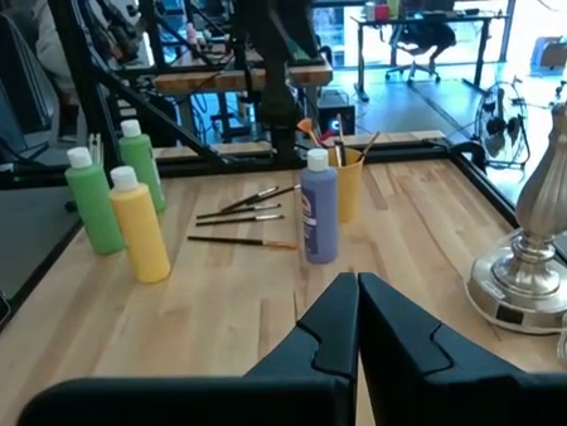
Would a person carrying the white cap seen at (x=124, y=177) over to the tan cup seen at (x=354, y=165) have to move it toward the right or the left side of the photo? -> right
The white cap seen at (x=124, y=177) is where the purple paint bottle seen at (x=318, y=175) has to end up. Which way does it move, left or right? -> left
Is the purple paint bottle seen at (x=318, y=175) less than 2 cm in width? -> no
